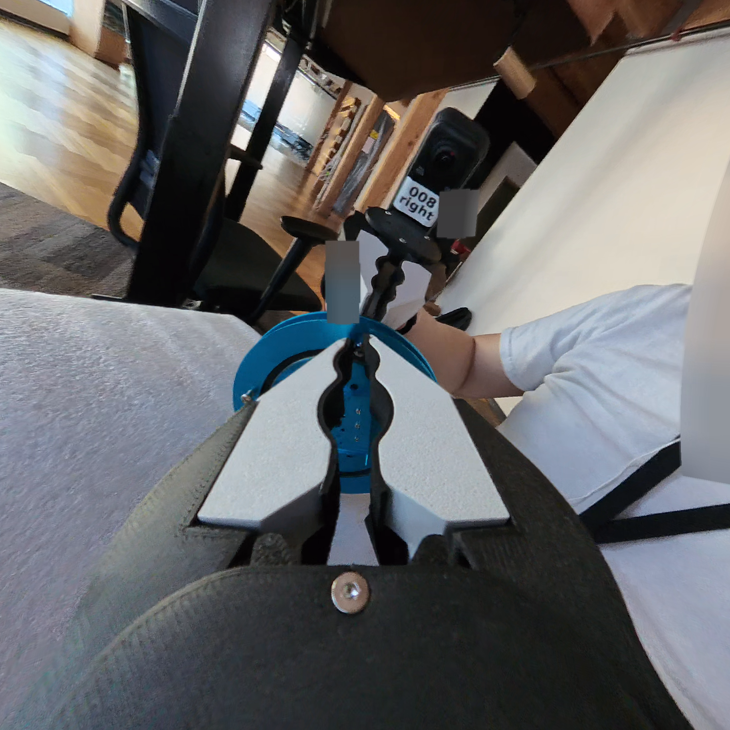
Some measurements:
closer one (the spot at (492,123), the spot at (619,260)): the spot at (619,260)
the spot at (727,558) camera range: 0.22 metres
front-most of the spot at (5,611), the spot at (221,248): the spot at (5,611)
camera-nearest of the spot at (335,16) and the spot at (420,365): the spot at (420,365)
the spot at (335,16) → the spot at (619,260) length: 2.34 metres
